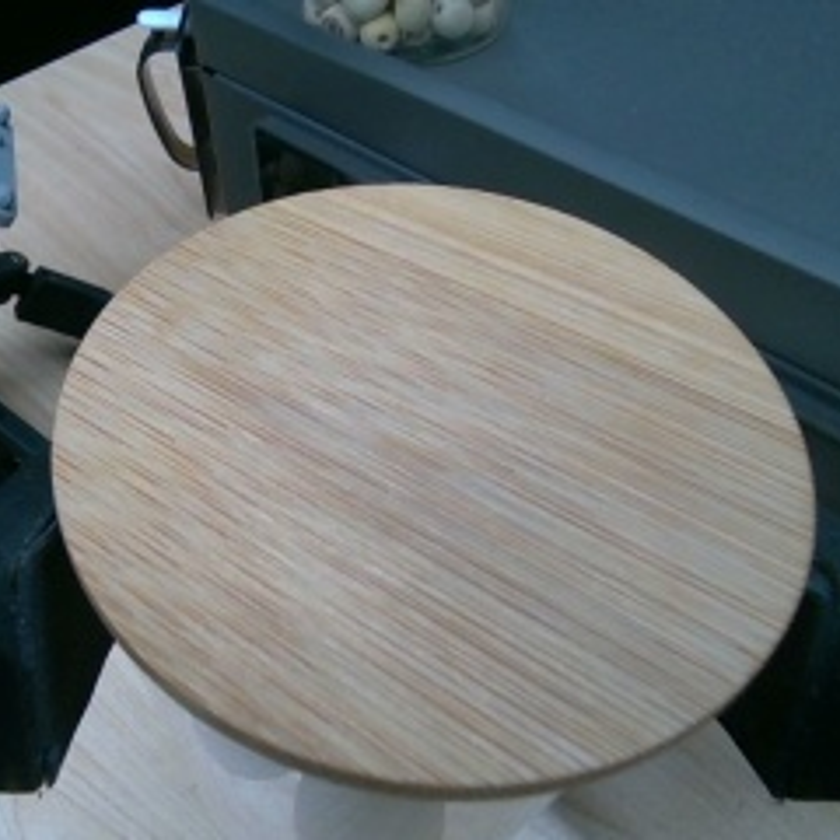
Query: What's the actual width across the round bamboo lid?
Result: 66 millimeters
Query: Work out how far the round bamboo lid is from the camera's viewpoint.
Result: 66 millimeters
